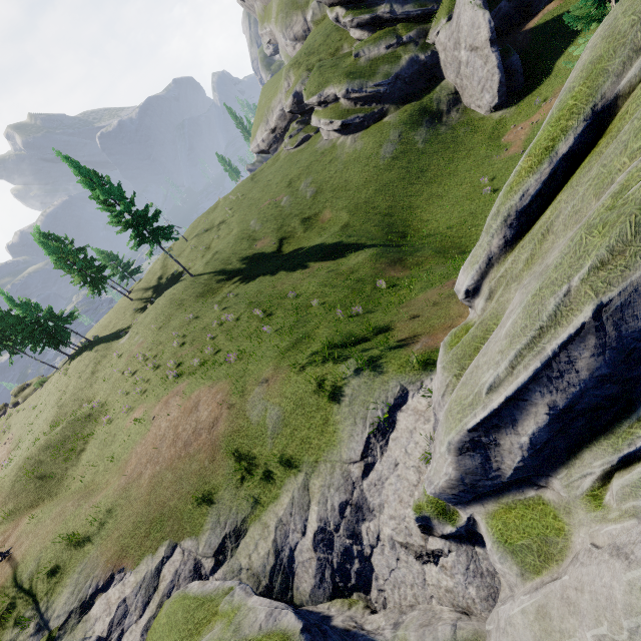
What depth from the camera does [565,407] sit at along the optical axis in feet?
13.6

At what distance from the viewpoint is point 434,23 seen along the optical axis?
30.9m

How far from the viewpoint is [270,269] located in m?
29.9

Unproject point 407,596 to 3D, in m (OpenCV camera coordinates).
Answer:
(2.45, 7.81, 9.07)

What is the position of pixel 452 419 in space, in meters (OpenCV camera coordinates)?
(2.22, 1.66, 5.39)

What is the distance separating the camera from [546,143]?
4453 mm

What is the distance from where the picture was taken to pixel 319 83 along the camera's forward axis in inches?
1438

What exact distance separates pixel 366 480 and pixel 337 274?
16.2 m

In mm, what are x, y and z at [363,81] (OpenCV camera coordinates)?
(4462, -25038, 33594)

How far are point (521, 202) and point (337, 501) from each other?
1001 cm

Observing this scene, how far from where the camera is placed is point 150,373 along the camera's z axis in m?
25.2

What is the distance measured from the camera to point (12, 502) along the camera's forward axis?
21.3m

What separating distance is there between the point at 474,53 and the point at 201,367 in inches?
1321

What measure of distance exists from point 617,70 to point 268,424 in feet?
44.2

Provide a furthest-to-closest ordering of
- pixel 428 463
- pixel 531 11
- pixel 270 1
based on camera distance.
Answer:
pixel 270 1, pixel 531 11, pixel 428 463

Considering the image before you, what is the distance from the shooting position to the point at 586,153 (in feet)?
14.2

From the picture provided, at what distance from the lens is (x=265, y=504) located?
12.2 m

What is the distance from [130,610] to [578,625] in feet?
49.3

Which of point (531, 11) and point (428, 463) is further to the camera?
point (531, 11)

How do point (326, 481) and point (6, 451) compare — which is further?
point (6, 451)

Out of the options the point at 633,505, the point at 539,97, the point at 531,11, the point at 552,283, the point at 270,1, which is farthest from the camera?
the point at 270,1

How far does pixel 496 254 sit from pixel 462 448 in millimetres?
3282

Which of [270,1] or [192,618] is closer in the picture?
[192,618]
